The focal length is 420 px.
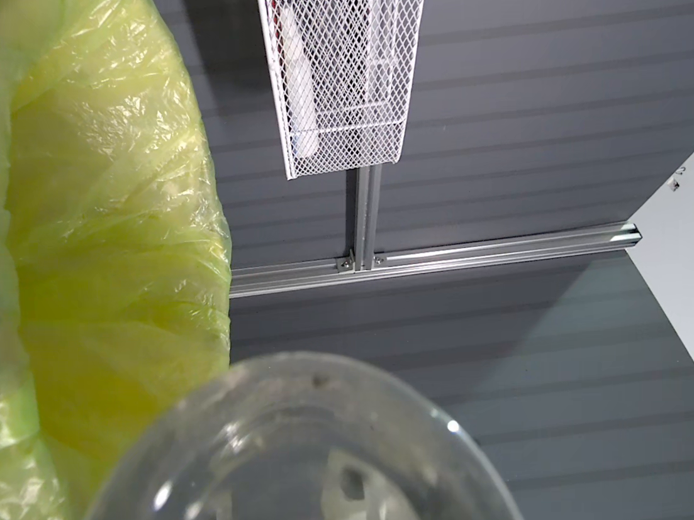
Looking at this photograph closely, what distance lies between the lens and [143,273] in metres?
0.310

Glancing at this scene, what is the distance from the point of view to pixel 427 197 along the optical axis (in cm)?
67.2

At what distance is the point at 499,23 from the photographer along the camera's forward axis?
43.6 centimetres

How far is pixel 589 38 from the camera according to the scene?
470 millimetres

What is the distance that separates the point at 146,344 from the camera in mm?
286

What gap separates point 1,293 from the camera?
0.334ft

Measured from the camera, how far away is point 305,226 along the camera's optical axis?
693mm

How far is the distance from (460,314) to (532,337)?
0.115 metres

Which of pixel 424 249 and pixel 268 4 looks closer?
pixel 268 4

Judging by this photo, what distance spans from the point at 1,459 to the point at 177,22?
385mm

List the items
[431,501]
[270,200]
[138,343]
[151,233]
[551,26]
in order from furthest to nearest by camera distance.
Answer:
[270,200] > [551,26] > [151,233] > [138,343] > [431,501]

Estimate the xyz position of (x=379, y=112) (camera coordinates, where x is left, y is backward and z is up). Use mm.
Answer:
(-25, -343, 115)

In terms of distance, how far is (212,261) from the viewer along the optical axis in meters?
0.341

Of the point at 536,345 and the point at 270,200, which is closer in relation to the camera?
the point at 270,200

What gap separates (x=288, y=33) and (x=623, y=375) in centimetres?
70.6

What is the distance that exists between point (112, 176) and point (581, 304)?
769 mm

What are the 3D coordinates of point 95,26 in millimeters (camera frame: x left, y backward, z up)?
(125, -187, 109)
